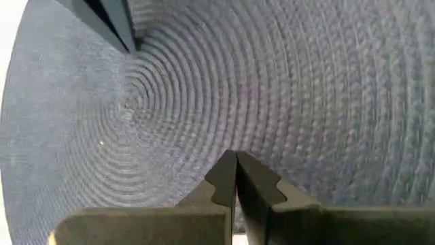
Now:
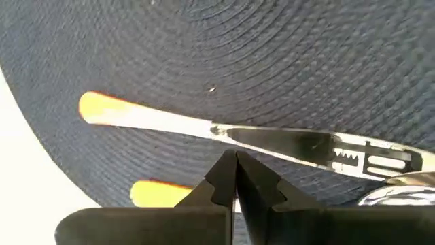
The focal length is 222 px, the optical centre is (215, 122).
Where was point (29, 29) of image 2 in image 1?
[21, 167]
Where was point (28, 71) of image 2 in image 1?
[17, 201]
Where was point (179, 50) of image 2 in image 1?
[112, 179]
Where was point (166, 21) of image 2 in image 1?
[103, 157]
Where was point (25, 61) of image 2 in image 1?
[16, 192]
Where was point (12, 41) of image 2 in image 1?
[10, 177]
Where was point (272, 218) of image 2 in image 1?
on the gripper
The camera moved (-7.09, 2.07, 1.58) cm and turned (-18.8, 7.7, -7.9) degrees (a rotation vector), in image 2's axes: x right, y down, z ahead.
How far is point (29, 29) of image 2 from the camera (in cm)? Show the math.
Same point in image 1: (21, 167)
Lens distortion: small
Without the rotation = (21, 167) rotated by (18.8, -7.7, 7.9) degrees = (-41, 61)
Disparity in x = -41 - 29 = -70 px
Pixels from centre = -41 - 215 = -256 px
Depth = (focal length · move right - pixels from centre · move ahead) / disparity = (222 · (-7.09) - (-256) · 1.58) / (-70) = (-1573.98 - (-404.48)) / (-70) = -1169.5 / (-70) = 16.7 cm
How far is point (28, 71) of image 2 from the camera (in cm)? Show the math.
Same point in image 1: (17, 201)
Lens distortion: small
Without the rotation = (17, 201) rotated by (18.8, -7.7, 7.9) degrees = (-38, 99)
Disparity in x = -38 - 28 = -66 px
Pixels from centre = -38 - 215 = -253 px
Depth = (focal length · move right - pixels from centre · move ahead) / disparity = (222 · (-7.09) - (-253) · 1.58) / (-66) = (-1573.98 - (-399.74)) / (-66) = -1174.24 / (-66) = 17.8 cm
